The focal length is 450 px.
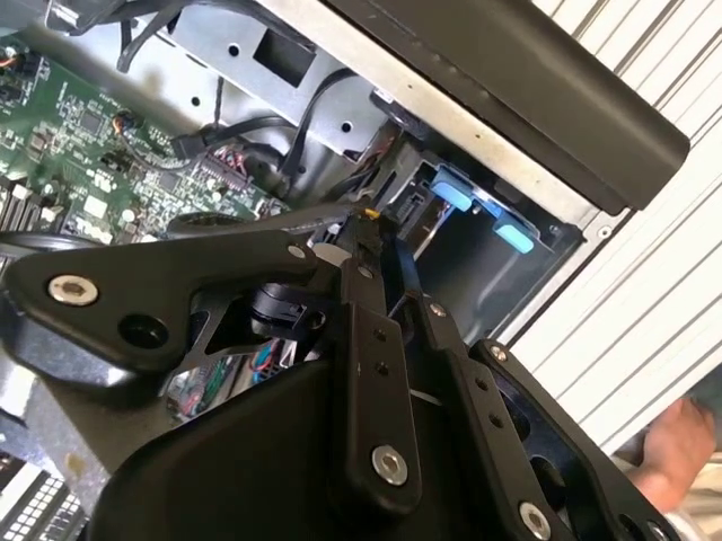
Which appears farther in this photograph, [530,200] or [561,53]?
[530,200]

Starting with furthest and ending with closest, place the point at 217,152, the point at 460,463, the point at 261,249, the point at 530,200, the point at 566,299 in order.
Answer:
the point at 566,299 > the point at 217,152 > the point at 530,200 > the point at 261,249 > the point at 460,463

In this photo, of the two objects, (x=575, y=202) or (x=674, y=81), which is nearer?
(x=575, y=202)

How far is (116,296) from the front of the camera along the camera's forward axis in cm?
7.0

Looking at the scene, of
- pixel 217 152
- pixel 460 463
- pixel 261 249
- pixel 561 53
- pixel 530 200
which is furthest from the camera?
pixel 217 152

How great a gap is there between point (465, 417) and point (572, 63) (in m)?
0.120

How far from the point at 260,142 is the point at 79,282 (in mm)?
244

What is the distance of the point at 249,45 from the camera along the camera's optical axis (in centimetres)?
20.0

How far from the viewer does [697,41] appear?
0.287 metres

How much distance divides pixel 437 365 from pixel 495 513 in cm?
3.9

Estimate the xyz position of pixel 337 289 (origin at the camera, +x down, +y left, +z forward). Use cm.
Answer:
(0.5, 0.5, 10.8)

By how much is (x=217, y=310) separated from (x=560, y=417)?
8.0cm

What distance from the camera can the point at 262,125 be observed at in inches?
11.08

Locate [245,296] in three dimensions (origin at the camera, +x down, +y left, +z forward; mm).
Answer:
(6, 26, 102)

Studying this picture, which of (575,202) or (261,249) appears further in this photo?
(575,202)

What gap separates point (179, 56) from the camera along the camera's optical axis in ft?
0.930

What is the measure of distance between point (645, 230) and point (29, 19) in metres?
0.415

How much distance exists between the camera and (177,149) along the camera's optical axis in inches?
10.53

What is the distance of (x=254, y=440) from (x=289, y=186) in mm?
264

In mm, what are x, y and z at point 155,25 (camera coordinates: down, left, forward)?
(-84, 71, 152)

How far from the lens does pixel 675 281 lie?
0.359 meters

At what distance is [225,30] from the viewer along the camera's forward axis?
0.647ft

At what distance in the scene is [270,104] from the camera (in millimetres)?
210
